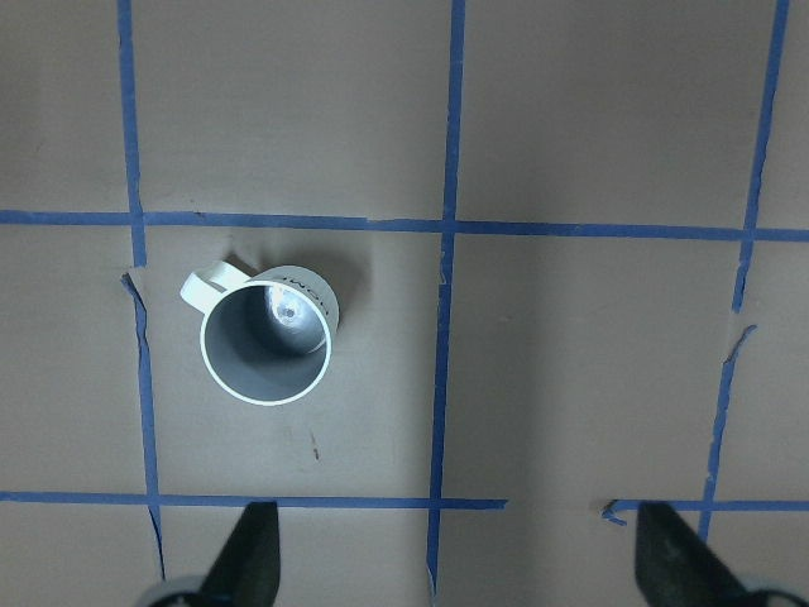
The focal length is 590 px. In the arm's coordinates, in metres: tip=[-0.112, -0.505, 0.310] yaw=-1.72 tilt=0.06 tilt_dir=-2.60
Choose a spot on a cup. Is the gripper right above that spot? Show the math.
Cup: at (268, 339)
Where the gripper would land: (411, 317)
Offset right in the picture ≈ -0.114 m
Offset up in the picture ≈ -0.015 m
Picture right, in the arm's axes = (cos(yaw), sin(yaw)) = (cos(-1.72), sin(-1.72)) = (-0.149, -0.989)
Picture up, in the arm's axes = (-sin(yaw), cos(yaw)) = (0.989, -0.149)
Move = offset right * picture right + offset up * picture up = -0.114 * (-0.149, -0.989) + (-0.015) * (0.989, -0.149) = (0.002, 0.115) m
New position = tip + move = (-0.112, -0.505) + (0.002, 0.115) = (-0.110, -0.390) m
Length of the move = sqrt(0.002^2 + 0.115^2) = 0.115 m
Lined up (within 0.02 m)? 0.115 >= 0.02, so no
